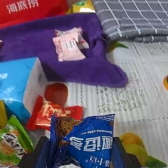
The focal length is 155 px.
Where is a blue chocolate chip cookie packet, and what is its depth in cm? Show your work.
Position in the image: (89, 144)
Endpoints: (49, 143), (112, 145)
Span in pixels = sqrt((112 - 49)^2 + (145 - 143)^2) = 63 px
Physical span ≈ 4.6 cm
Distance = focal length * physical span / span in pixels = 155 * 4.6 / 63 = 11.3 cm
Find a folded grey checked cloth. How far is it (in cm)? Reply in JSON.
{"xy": [149, 8], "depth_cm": 33.4}
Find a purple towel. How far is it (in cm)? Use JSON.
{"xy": [36, 43], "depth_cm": 35.2}
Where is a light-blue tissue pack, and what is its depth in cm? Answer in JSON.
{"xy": [1, 86], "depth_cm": 19.5}
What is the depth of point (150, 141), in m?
0.18
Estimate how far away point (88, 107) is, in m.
0.23
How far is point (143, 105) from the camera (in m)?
0.22
